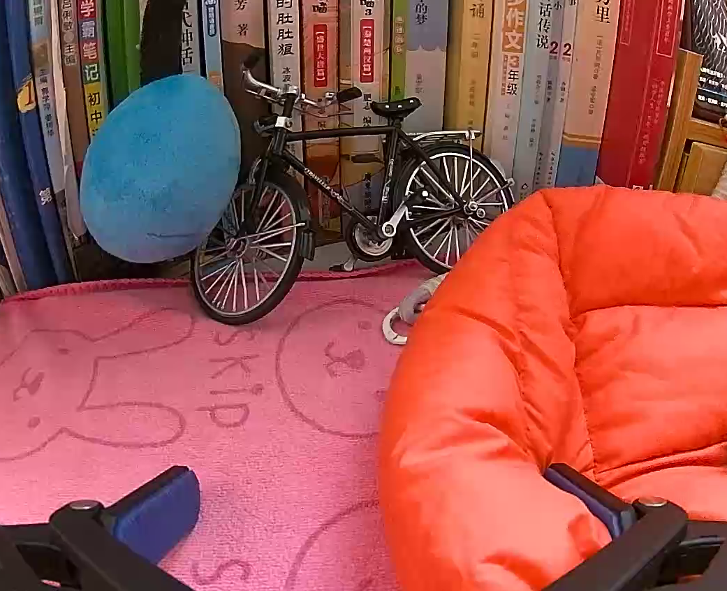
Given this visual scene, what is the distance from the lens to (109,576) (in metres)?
0.065

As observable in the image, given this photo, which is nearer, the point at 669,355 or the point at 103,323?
the point at 669,355

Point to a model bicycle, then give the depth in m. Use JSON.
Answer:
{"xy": [345, 198], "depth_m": 0.248}

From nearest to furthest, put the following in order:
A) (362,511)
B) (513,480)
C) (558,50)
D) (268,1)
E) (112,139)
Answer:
1. (513,480)
2. (362,511)
3. (112,139)
4. (268,1)
5. (558,50)

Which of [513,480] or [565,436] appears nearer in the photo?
[513,480]

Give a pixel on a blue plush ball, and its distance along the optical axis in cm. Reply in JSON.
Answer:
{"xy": [161, 168], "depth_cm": 18.4}

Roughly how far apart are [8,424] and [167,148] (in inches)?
4.75

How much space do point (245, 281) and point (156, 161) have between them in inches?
2.42

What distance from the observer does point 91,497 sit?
5.46 inches

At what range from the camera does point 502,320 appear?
5.81 inches

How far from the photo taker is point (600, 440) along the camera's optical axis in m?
0.148

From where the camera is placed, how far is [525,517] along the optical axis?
91mm

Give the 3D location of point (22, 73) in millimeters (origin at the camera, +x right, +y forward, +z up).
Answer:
(-143, 173, 98)

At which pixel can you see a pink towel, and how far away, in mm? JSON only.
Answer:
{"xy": [94, 401], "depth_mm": 172}

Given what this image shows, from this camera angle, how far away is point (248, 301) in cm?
20.9

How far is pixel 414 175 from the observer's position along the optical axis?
243 mm

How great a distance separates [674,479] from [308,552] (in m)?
0.112

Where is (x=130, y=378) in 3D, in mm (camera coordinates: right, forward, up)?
(-88, 183, -30)

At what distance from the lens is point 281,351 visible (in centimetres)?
19.7

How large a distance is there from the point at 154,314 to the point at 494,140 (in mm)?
191

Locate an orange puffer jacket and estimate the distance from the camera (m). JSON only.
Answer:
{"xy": [652, 351], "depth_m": 0.160}
